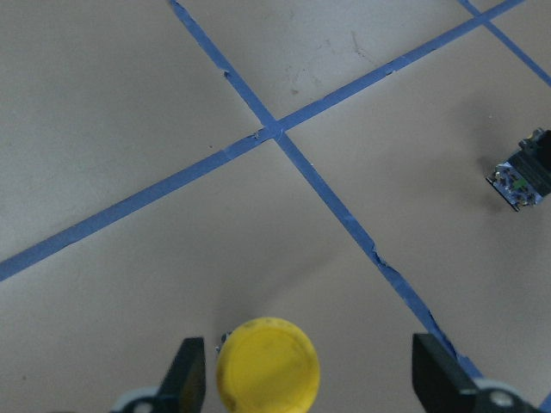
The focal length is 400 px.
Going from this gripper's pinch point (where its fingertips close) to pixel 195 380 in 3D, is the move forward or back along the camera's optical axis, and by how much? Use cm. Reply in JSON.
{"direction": "back", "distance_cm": 2.7}

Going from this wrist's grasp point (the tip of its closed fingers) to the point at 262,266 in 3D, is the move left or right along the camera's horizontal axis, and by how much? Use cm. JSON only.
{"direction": "left", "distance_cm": 2.1}

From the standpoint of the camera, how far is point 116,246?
23.6 centimetres

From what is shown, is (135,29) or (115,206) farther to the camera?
(135,29)

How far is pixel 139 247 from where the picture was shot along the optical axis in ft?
0.779

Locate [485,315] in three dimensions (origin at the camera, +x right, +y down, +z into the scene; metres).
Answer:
(0.130, 0.068, 0.250)

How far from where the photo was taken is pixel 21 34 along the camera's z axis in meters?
0.289

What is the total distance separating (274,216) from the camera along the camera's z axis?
0.846 ft

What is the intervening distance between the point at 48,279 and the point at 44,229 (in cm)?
3.1

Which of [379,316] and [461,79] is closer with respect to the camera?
[379,316]

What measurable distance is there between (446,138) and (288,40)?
14.6 cm

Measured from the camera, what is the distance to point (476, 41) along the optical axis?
0.352 m

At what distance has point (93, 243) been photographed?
0.771 feet

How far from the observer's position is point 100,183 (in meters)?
0.250

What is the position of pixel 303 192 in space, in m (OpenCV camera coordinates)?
(0.017, -0.010, 0.268)

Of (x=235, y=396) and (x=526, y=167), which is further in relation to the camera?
(x=526, y=167)

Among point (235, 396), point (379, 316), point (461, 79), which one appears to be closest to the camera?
point (235, 396)

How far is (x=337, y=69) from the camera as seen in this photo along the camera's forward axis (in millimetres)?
316

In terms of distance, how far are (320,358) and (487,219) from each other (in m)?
0.153

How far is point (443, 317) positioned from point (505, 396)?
0.151 meters

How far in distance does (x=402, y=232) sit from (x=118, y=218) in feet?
0.593

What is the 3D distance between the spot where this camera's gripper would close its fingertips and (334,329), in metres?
0.078

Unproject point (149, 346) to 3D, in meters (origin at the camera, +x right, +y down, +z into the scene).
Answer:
(-0.069, 0.076, 0.216)

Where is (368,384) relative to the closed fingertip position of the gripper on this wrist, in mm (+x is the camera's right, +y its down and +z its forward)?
(39, 42, 64)

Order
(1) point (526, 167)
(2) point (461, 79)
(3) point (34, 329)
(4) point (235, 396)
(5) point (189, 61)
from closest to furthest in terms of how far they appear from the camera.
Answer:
(4) point (235, 396)
(3) point (34, 329)
(1) point (526, 167)
(5) point (189, 61)
(2) point (461, 79)

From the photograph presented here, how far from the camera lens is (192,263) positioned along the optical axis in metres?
0.238

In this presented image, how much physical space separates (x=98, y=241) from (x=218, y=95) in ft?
0.430
